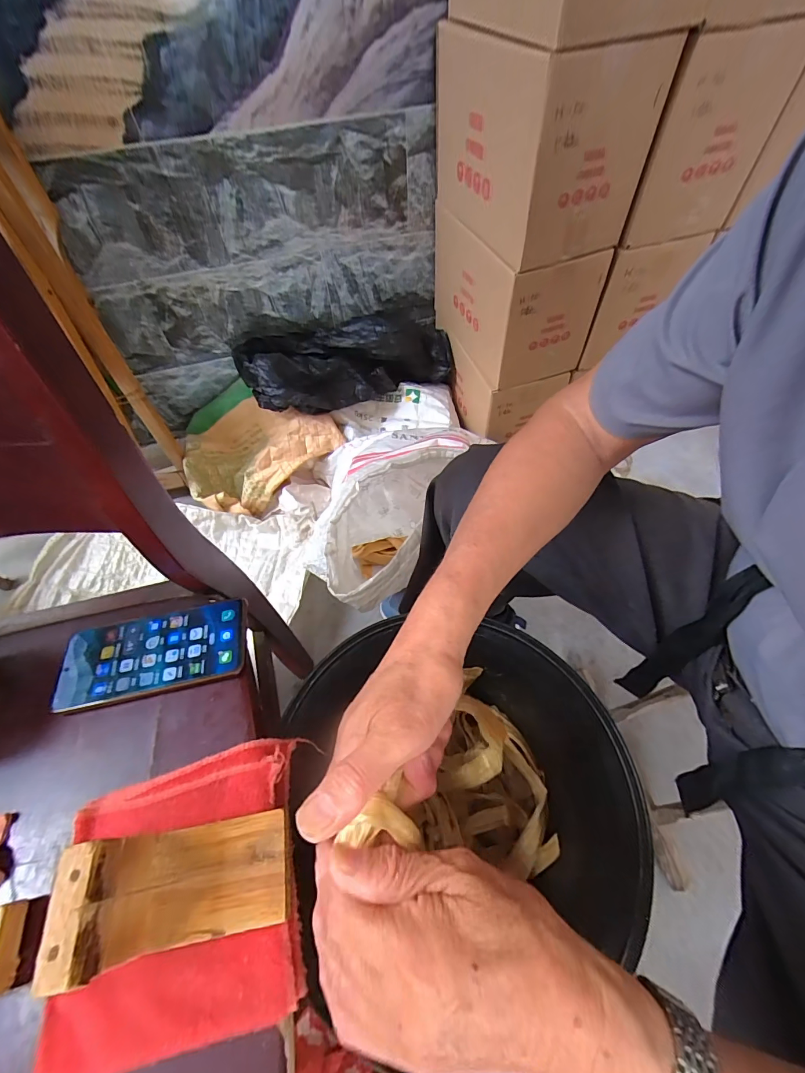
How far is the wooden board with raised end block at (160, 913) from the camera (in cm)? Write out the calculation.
Opposite edges: (43, 928), (287, 850)
Actual span parallel to the image plane ≈ 15.4 cm
Span in the image = √((287 − 43)² + (928 − 850)²) = 256 px
Focal length ≈ 400 px
Distance = focal length × actual span / span in the image = 400 × 15.4 / 256 = 24.1 cm
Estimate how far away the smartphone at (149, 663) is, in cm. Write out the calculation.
Opposite edges: (58, 675), (245, 635)
Actual span parallel to the image plane ≈ 17.8 cm
Span in the image = √((245 − 58)² + (675 − 635)²) = 191 px
Distance = focal length × actual span / span in the image = 400 × 17.8 / 191 = 37.3 cm
